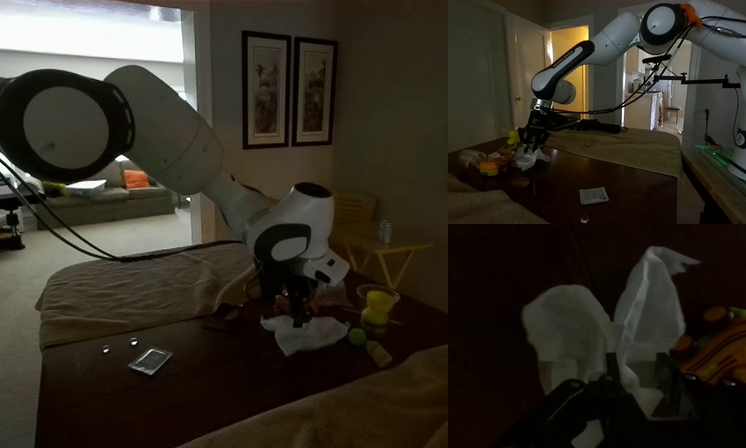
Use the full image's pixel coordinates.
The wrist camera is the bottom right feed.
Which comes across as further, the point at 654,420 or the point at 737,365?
the point at 737,365

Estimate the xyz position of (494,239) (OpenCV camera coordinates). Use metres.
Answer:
(-0.068, -0.065, 0.153)

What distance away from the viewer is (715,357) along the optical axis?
0.669 feet

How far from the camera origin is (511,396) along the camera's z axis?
198mm

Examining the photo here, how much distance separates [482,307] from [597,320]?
85 mm

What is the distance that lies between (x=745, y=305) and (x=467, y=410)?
291 millimetres

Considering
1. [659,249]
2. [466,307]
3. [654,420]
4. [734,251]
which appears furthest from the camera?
[734,251]

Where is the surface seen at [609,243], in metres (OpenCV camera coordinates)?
(0.010, -0.072, 0.178)

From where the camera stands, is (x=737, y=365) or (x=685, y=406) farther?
(x=737, y=365)

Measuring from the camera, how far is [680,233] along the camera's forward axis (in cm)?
19.4

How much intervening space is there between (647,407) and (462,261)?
16.6 cm

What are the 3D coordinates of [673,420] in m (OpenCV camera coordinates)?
(0.032, 0.035, 0.095)

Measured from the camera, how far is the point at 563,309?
6.38 inches

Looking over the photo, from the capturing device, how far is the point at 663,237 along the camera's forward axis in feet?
0.625

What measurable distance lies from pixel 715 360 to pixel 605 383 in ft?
0.428

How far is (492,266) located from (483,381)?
3.62 inches

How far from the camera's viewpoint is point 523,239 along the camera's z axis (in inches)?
6.24

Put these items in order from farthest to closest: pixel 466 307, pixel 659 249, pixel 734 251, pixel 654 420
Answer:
pixel 734 251 > pixel 659 249 > pixel 466 307 > pixel 654 420

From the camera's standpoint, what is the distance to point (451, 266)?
0.495 feet

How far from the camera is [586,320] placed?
0.162 meters

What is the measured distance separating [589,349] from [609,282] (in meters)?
0.060

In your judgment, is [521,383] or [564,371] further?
[521,383]

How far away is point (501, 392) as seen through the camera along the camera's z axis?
19.4 cm
